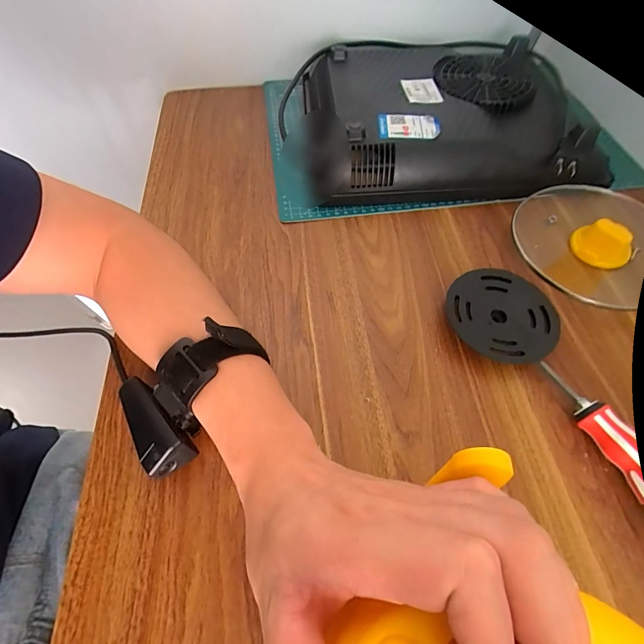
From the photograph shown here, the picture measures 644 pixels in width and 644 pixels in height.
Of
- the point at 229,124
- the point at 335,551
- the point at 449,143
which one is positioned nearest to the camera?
the point at 335,551

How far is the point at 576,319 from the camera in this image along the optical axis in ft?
1.08

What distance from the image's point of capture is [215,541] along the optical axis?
0.24 meters

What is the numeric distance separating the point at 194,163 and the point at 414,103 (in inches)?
10.78

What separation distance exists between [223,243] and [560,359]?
334 millimetres

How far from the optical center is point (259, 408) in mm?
219

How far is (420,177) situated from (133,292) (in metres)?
0.32

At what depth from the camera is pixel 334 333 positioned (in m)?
0.32

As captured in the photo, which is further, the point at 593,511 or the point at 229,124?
the point at 229,124

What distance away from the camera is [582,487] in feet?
0.85

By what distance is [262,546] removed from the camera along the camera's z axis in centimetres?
15.7

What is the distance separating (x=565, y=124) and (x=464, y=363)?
302 mm

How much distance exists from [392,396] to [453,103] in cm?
35.7

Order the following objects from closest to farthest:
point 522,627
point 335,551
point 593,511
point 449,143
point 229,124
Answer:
point 522,627
point 335,551
point 593,511
point 449,143
point 229,124

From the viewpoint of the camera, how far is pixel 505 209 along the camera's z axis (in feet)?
1.32

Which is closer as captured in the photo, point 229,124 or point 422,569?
point 422,569

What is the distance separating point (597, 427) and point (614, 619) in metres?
0.17

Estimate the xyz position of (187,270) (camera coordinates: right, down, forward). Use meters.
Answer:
(-0.101, -0.038, 0.267)

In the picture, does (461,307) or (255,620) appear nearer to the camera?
(255,620)

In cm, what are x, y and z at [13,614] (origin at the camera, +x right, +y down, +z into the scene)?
(-23.6, 22.5, 27.5)

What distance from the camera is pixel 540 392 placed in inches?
11.60

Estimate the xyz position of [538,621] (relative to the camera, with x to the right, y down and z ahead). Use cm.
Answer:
(6.4, 8.8, 10.5)

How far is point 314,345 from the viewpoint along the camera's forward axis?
1.030 ft
